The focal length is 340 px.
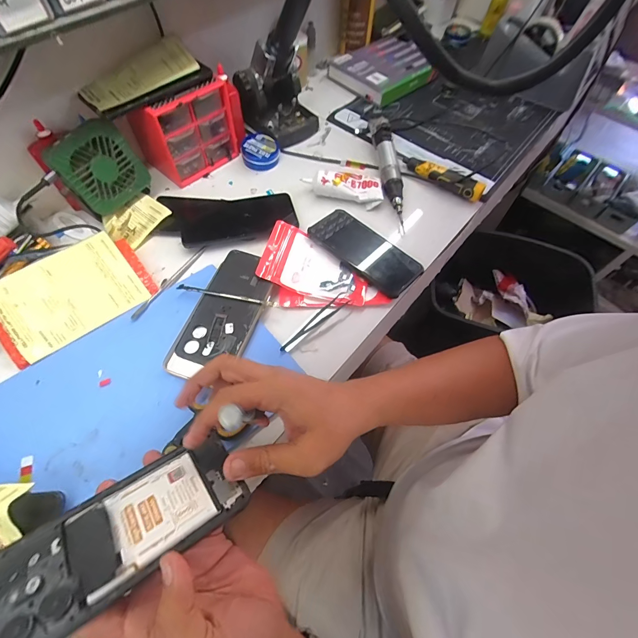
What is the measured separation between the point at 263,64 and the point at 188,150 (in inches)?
7.54

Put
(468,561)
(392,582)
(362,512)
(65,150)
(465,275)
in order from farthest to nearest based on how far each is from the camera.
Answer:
(465,275) → (362,512) → (65,150) → (392,582) → (468,561)

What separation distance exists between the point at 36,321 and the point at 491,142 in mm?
751

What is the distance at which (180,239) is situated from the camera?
0.485 m

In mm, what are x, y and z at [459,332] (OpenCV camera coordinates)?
(440, 42, 1068)

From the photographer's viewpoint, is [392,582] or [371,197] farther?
[371,197]

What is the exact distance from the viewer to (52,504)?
0.312m

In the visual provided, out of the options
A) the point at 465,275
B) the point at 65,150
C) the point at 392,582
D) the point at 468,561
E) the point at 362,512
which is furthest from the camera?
the point at 465,275

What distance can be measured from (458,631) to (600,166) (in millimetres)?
1487

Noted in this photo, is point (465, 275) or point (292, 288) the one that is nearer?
point (292, 288)

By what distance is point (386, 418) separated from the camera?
1.038 ft

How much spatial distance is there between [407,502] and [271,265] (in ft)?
1.091

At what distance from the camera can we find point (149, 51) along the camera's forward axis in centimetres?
47.7

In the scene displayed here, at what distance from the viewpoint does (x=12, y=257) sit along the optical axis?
1.412 ft

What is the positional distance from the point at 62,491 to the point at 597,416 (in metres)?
0.468

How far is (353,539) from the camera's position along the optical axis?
0.495m

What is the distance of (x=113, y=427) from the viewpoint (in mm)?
364

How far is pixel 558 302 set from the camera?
103.9 cm

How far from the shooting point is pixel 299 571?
457 millimetres

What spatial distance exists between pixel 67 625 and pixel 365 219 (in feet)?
1.688

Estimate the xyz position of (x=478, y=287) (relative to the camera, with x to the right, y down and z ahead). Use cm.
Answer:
(48.7, -9.7, 103.9)

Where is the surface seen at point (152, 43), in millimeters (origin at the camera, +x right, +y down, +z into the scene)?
(-234, -388, 478)
